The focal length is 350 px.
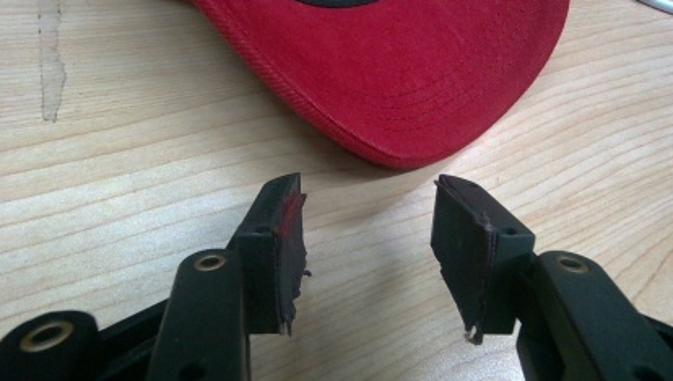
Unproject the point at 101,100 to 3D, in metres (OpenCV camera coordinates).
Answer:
(-0.093, -0.036, 0.139)

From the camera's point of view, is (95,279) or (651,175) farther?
(651,175)

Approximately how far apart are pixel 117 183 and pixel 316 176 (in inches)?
2.73

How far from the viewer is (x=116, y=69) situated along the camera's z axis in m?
0.15

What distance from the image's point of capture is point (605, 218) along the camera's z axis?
0.448 feet

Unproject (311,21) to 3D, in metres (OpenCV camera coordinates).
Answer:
(-0.012, -0.079, 0.165)

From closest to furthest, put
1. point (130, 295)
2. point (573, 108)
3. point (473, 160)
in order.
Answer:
1. point (130, 295)
2. point (473, 160)
3. point (573, 108)

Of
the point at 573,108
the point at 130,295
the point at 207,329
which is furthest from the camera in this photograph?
the point at 573,108

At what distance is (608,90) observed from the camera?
173 mm

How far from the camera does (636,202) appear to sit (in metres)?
0.14

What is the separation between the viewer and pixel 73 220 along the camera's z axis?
115 millimetres

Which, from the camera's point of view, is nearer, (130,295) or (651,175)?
(130,295)

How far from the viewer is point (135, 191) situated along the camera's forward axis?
122mm

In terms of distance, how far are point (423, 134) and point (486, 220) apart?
7.3cm

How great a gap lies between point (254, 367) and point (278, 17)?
14.2 cm

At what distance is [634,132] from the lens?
0.528 ft

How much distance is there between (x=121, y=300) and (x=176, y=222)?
0.03 meters

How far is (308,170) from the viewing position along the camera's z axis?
0.13m

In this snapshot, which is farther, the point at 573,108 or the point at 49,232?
the point at 573,108

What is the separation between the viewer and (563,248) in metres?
0.13

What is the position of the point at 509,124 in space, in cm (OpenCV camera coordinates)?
(7.6, -2.9, 15.5)

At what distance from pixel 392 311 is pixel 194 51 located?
137mm

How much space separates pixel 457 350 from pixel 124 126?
14.2 cm
